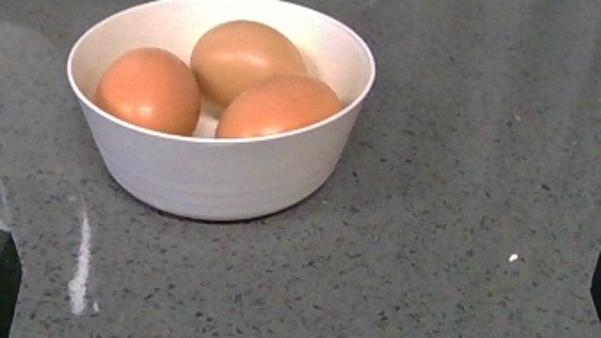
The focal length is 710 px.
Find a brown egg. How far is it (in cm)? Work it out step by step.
Location: (150, 89)
Edges: (105, 72), (200, 104)
Apparent span = sqrt((200 - 105)^2 + (104 - 72)^2) = 100 px
Physical span: about 3.9 cm
Distance from the camera = focal length * physical span / apparent span = 710 * 3.9 / 100 = 27.7 cm
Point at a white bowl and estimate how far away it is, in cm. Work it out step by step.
Location: (196, 175)
Edges: (82, 107), (360, 107)
Apparent span = 360 - 82 = 278 px
Physical span: about 9.7 cm
Distance from the camera = focal length * physical span / apparent span = 710 * 9.7 / 278 = 24.8 cm
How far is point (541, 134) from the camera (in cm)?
32.1
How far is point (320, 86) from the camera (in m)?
0.271
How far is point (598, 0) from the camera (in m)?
0.459
